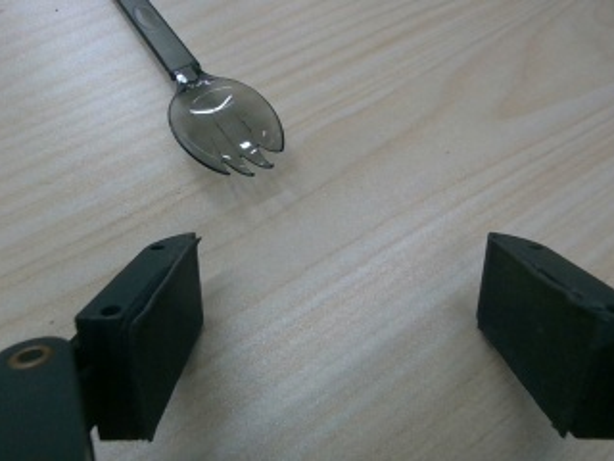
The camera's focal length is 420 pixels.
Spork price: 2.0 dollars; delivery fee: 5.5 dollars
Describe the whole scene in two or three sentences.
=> A translucent dark grey plastic spork lies on a pale wood-grain surface, with its handle running out of the top of the view. Two black gripper jaws reach in from the lower left and lower right, with an open gap between them.
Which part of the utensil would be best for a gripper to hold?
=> The handle
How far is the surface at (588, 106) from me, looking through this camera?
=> 14.8 centimetres
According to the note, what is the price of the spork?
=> 2.0 dollars
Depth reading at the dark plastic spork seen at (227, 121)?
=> 13.0 centimetres
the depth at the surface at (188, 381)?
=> 10.0 centimetres
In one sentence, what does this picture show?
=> It shows a see-through dark spork on a light wood-grain surface, seen from above an open black gripper.
